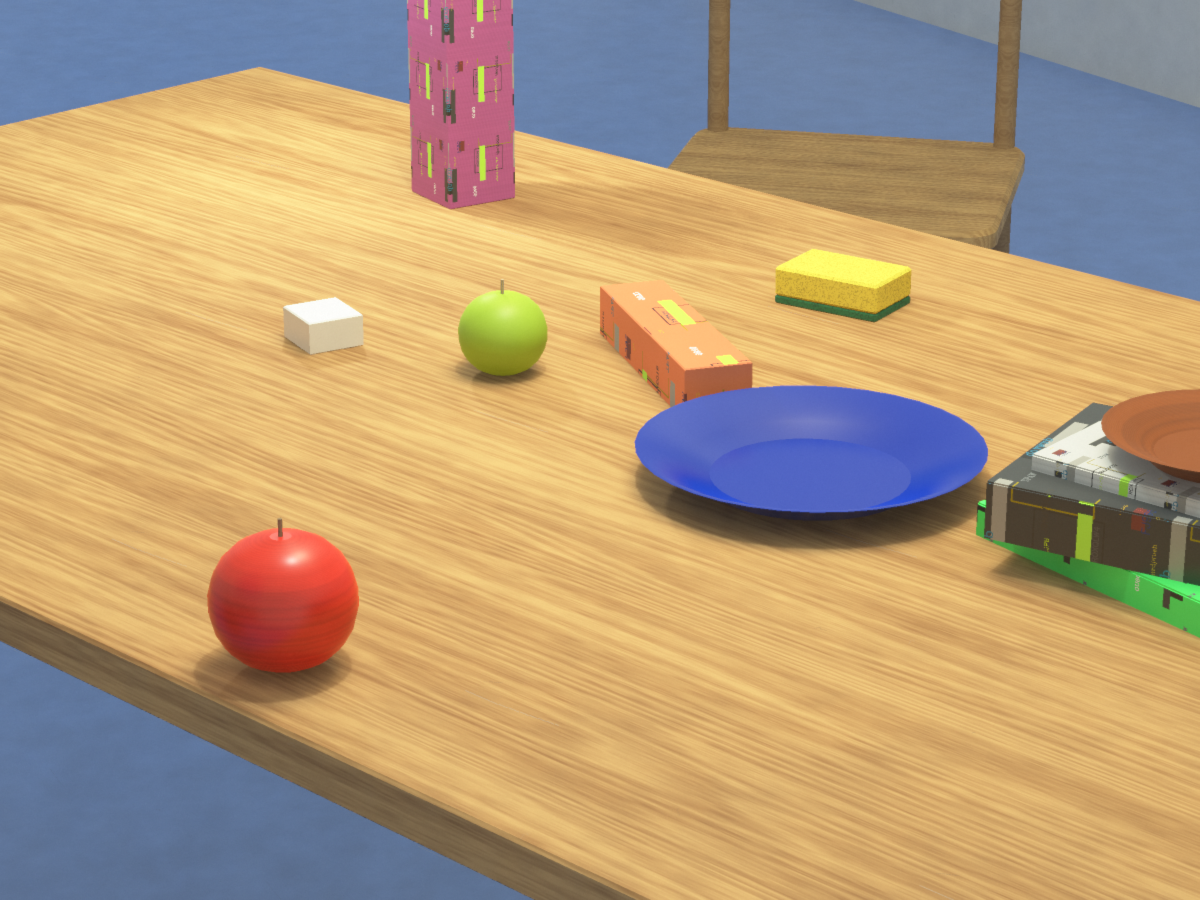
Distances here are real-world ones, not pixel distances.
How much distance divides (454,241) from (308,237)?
11.7 cm

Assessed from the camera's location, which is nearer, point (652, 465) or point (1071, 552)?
point (1071, 552)

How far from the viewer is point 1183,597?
1.623 m

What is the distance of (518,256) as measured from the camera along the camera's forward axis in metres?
2.280

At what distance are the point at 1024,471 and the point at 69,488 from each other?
1.944 ft

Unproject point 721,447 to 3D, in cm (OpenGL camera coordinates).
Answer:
(7.8, 0.2, -187.7)

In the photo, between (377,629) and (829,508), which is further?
(829,508)

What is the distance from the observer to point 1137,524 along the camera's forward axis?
1642 millimetres

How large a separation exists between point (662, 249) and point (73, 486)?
2.055 feet

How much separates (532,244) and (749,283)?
0.195 meters

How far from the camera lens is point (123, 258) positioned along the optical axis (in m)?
2.276

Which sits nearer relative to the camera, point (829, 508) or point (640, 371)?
point (829, 508)

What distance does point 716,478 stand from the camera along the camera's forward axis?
1832 mm

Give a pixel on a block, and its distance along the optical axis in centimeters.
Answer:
[323, 326], 206.0 centimeters

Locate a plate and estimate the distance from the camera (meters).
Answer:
(811,450), 1.877 meters

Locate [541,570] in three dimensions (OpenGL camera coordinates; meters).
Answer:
(-0.034, -0.070, -1.708)

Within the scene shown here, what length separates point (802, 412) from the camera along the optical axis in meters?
1.916

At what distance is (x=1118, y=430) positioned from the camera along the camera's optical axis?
1.694 m

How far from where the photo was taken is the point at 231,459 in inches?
73.81
